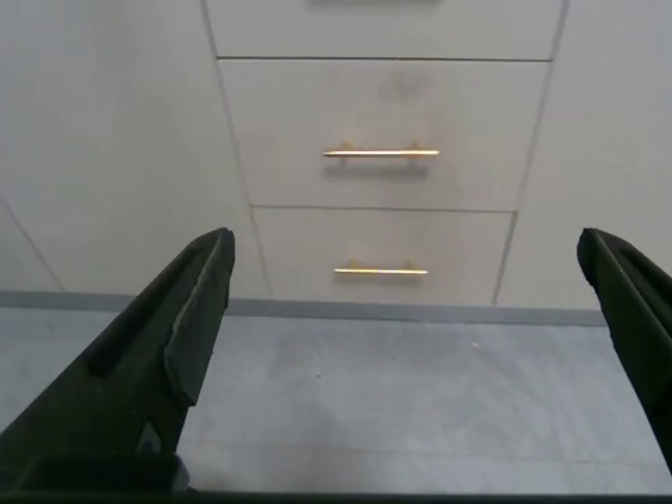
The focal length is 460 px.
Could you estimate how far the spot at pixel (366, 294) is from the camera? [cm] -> Approximately 86.4 centimetres.
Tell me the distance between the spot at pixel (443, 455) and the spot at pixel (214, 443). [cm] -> Approximately 36.7 centimetres.
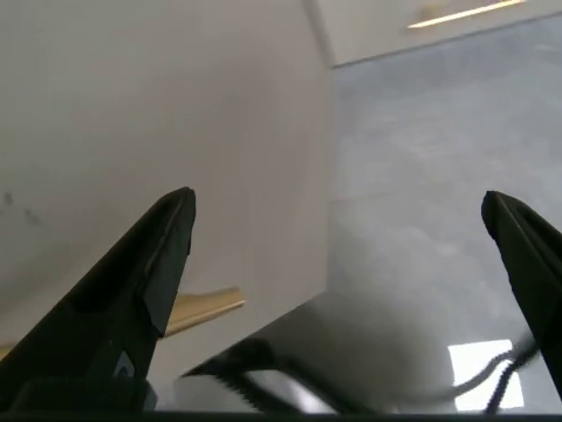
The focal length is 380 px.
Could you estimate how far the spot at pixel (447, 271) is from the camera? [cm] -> Approximately 69.2 centimetres.
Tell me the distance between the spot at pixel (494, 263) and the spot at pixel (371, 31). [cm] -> Approximately 46.0 centimetres.
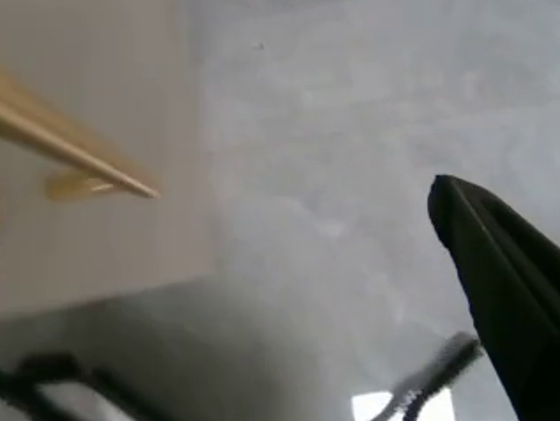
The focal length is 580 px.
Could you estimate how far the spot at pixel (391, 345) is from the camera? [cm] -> Approximately 77.4 centimetres.
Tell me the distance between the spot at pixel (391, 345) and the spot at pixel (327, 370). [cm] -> Approximately 8.6 centimetres.
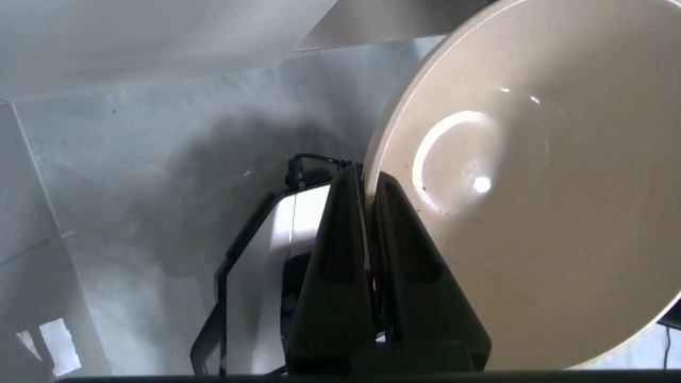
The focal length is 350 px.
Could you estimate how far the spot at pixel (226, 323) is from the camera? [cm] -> Approximately 53.3 centimetres.
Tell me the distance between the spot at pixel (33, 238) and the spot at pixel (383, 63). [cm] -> Approximately 74.6 centimetres.
